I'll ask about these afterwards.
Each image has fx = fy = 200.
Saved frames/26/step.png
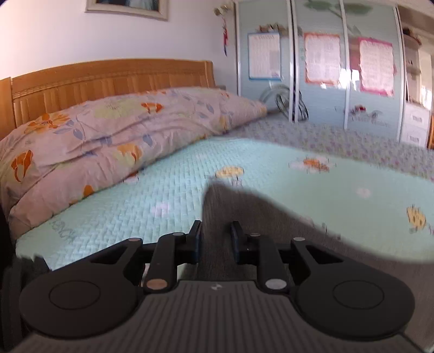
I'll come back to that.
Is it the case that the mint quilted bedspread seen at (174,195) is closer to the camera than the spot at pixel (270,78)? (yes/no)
Yes
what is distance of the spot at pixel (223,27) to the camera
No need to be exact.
About 188 centimetres
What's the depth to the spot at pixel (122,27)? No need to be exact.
About 103 centimetres
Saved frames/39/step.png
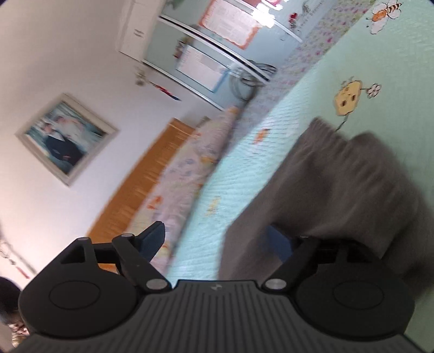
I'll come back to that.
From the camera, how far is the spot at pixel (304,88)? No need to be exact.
About 54 centimetres
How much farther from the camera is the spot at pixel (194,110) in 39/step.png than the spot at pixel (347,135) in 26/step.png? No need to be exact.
134 centimetres
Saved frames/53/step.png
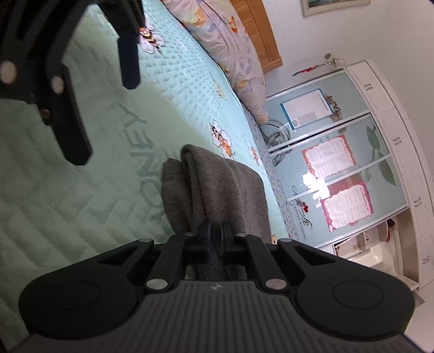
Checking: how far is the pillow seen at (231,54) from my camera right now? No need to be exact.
About 91 centimetres
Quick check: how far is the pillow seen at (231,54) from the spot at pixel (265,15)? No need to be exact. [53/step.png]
About 74 centimetres
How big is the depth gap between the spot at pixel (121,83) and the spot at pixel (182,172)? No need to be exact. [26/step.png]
About 42 centimetres
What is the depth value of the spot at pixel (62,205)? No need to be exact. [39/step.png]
About 126 centimetres
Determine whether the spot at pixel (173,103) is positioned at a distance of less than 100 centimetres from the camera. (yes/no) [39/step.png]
No
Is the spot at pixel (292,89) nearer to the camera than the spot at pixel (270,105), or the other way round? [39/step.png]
The spot at pixel (292,89)
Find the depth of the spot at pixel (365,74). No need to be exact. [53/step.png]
About 201 centimetres
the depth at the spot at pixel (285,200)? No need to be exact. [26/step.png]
About 46 centimetres
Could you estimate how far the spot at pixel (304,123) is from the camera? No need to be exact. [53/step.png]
About 240 centimetres
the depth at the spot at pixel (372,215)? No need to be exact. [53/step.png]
About 191 centimetres
